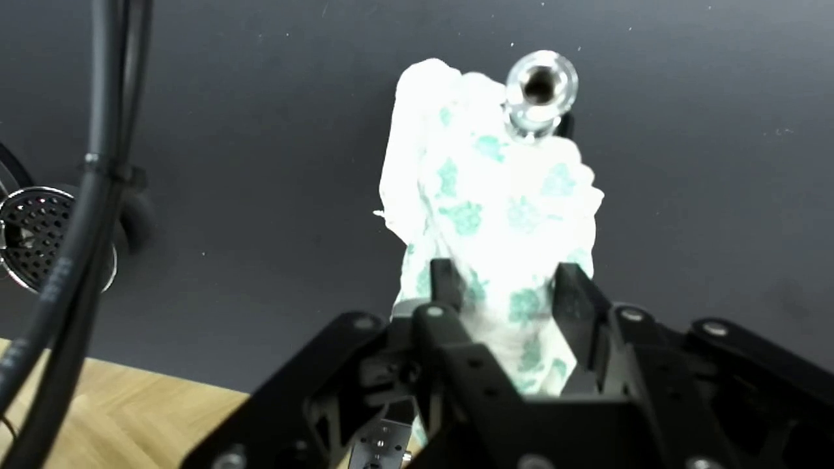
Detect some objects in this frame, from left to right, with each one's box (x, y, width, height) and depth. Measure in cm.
round perforated metal object: [0, 187, 117, 106], 34.3 cm
shiny metal cylinder: [504, 51, 74, 92], 11.2 cm

